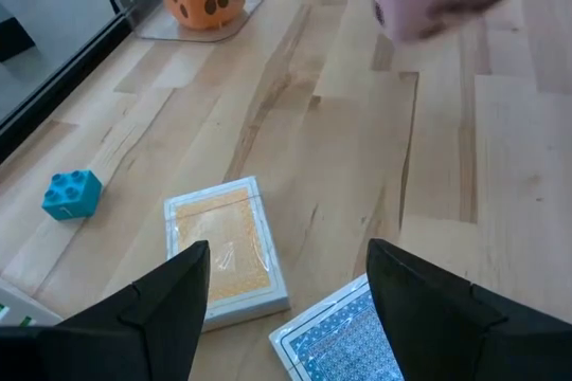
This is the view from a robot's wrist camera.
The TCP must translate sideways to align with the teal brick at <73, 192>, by 14.9cm left.
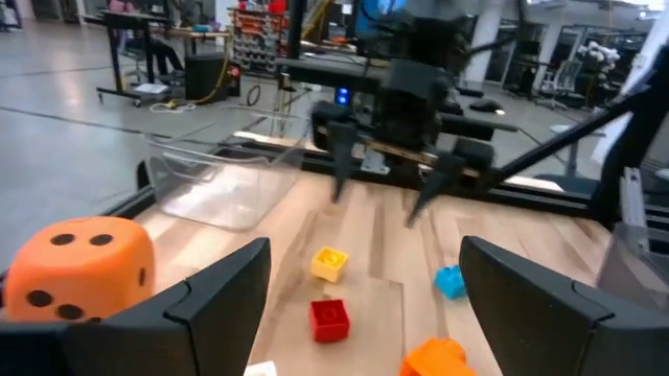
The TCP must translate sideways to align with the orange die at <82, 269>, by 20.0cm left.
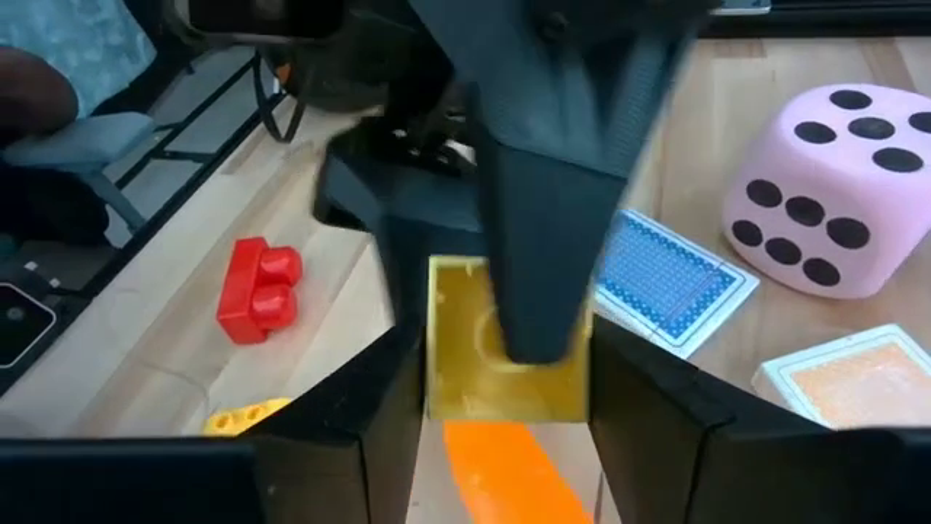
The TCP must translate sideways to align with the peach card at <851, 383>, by 15.6cm right.
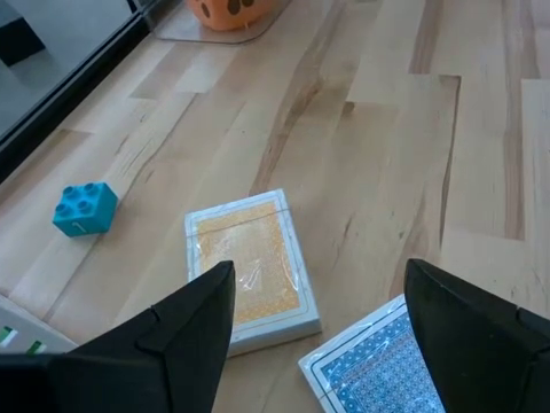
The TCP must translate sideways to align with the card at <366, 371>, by 2.4cm right.
